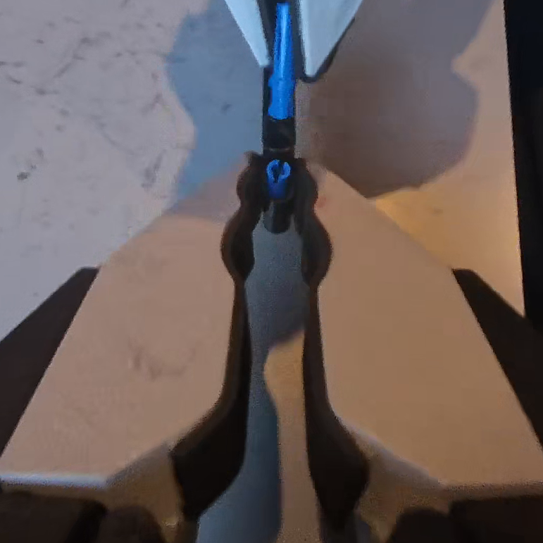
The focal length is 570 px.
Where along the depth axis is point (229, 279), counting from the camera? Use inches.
3.7 in
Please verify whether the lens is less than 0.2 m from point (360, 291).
yep
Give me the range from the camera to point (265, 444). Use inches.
5.9 in
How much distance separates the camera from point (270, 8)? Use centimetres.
10.9 cm
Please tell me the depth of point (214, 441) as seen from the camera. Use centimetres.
7.3 cm
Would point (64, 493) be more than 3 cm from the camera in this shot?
yep
